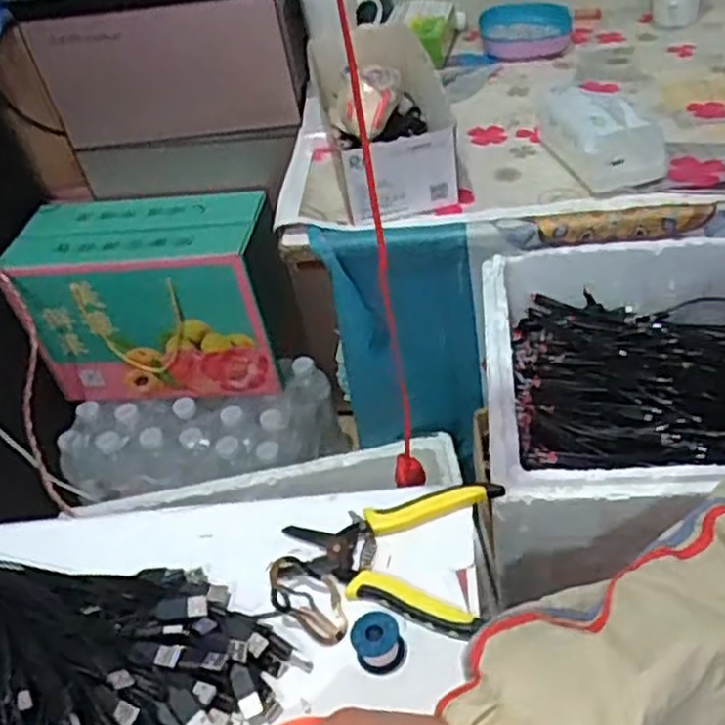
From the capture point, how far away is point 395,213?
2.677 ft

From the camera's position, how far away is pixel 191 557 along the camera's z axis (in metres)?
0.575

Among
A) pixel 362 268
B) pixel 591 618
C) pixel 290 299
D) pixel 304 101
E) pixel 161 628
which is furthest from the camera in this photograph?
pixel 290 299

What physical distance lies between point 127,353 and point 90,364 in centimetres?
5.8

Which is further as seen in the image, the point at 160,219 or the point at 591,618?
the point at 160,219

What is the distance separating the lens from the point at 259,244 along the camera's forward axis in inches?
42.36

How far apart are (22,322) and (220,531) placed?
584 mm

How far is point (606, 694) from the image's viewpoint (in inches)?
11.97

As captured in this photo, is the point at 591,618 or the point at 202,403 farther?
the point at 202,403

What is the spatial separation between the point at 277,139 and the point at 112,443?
46.6 centimetres

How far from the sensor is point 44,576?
56.3cm

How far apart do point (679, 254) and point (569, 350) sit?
178mm

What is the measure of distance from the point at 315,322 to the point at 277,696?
68.7 centimetres

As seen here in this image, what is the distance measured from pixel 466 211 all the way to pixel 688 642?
588 millimetres

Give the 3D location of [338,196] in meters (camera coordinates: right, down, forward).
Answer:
(-0.025, -0.184, 0.869)

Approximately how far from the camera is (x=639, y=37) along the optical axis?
1084mm

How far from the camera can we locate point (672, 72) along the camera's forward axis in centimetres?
101.2

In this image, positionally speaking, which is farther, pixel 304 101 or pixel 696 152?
pixel 304 101

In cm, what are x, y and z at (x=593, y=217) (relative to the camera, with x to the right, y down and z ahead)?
(24.0, -15.1, 78.2)

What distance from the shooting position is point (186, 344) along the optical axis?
41.47 inches

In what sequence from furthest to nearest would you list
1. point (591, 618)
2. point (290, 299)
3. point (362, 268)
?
1. point (290, 299)
2. point (362, 268)
3. point (591, 618)

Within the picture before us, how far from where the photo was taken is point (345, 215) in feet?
2.815

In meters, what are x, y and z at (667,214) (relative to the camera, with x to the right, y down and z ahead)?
(0.319, -0.155, 0.783)
